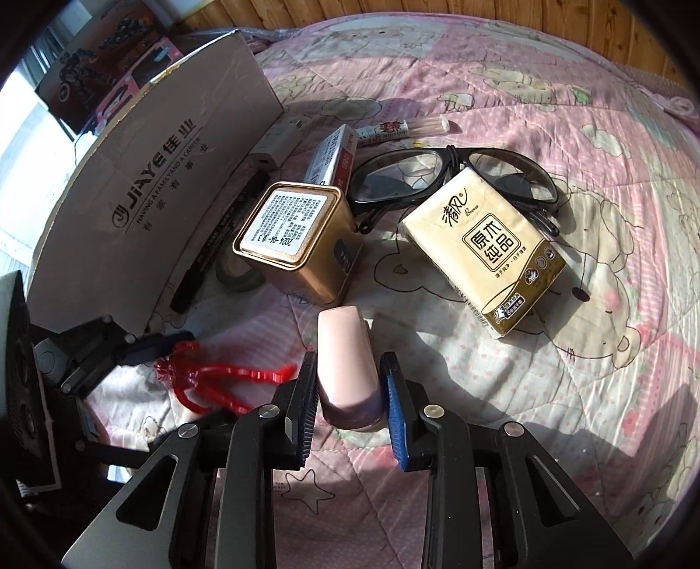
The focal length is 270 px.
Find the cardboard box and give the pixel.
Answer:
(144,184)

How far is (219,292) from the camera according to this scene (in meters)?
0.18

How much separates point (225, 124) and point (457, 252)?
0.750 feet

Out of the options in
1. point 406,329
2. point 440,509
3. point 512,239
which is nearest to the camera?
point 440,509

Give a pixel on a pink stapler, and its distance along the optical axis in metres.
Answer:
(345, 350), 0.109 metres

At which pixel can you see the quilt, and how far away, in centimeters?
(547, 372), 10.7 centimeters

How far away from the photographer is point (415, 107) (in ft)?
0.65

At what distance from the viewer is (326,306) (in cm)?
15.2

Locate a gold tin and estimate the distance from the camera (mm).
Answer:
(297, 245), 115 mm

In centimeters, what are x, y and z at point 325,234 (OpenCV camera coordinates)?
(-0.9, -2.5, 11.9)

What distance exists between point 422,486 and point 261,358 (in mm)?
116

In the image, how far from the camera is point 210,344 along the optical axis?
167 millimetres

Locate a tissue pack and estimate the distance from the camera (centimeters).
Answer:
(481, 258), 11.3 centimeters

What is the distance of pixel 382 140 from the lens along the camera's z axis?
190 millimetres

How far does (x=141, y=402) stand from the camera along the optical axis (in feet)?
0.55

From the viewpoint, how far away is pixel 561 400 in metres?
0.10

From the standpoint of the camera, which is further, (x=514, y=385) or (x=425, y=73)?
(x=425, y=73)

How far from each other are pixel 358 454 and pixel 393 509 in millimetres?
38

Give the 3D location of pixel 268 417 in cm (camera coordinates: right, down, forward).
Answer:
(-2.4, 3.9, 7.4)

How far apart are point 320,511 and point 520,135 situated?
0.30 metres

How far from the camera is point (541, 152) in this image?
0.15m

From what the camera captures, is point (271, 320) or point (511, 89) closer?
point (271, 320)
